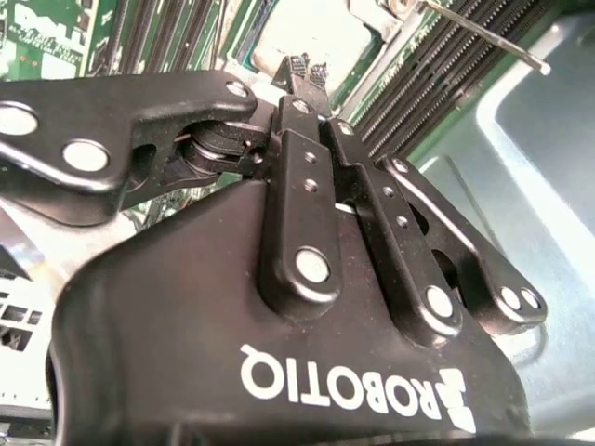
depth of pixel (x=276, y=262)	7.7 cm
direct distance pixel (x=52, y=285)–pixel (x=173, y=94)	6.4 cm
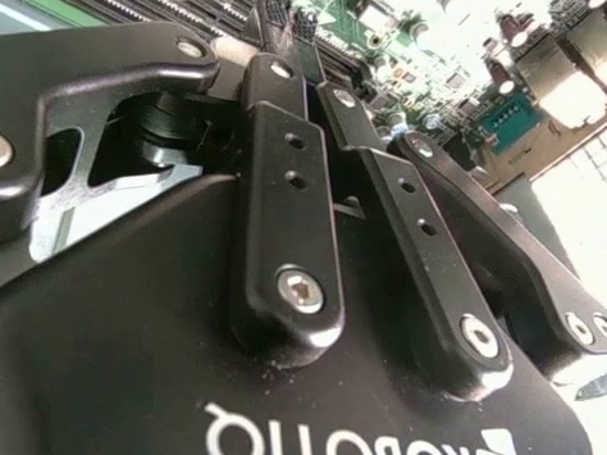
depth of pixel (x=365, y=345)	7.9 cm
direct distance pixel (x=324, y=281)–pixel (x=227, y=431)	2.6 cm
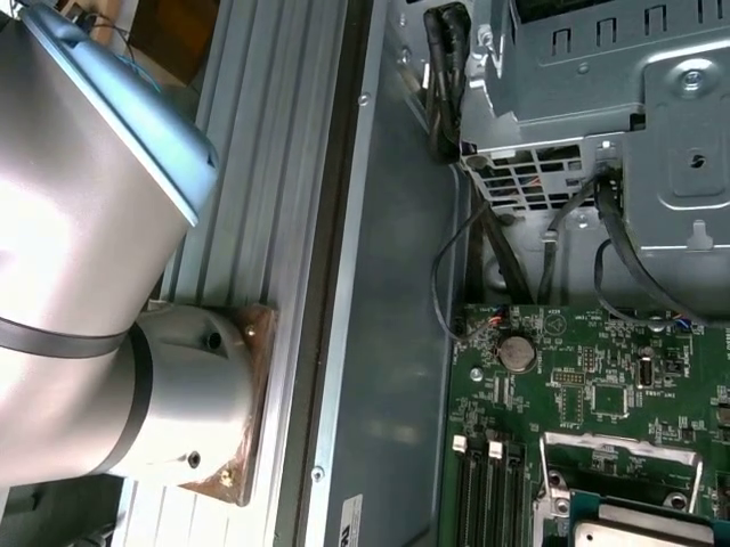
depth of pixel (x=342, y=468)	7.6 cm
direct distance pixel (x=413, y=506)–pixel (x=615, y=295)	6.6 cm
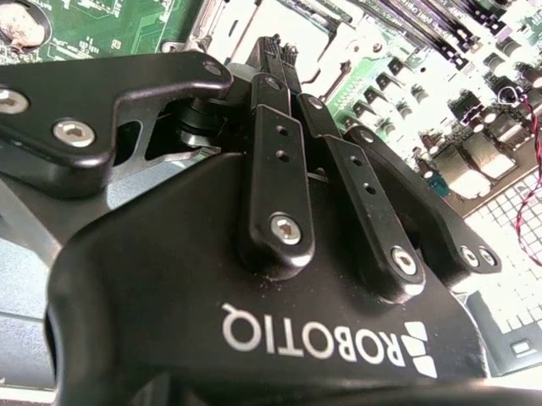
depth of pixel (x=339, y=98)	19.5 cm
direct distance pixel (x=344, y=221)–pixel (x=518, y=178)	17.7 cm
